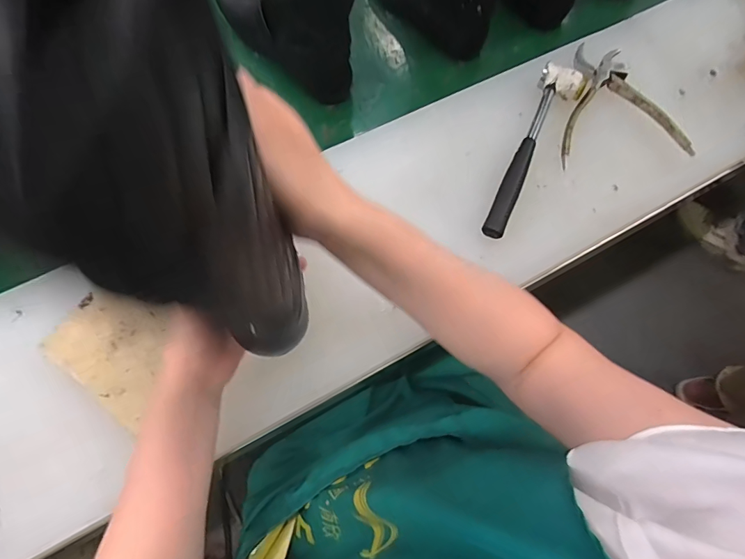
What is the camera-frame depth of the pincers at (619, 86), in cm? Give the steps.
Edge pixels: (560, 150), (695, 150)
True span parallel to the image plane ≈ 16.3 cm
Apparent span = 695 - 560 = 135 px
Focal length ≈ 430 px
Depth = focal length * true span / apparent span = 430 * 16.3 / 135 = 51.9 cm
